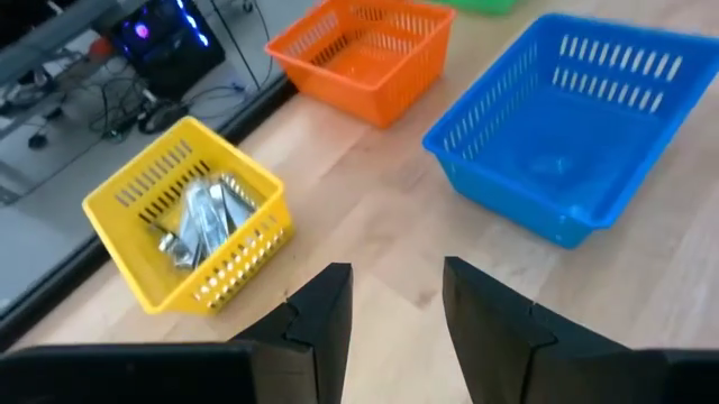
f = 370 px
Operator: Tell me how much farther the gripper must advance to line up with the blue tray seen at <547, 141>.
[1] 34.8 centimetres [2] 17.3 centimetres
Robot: 2
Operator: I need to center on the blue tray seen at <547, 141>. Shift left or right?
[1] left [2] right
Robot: 2
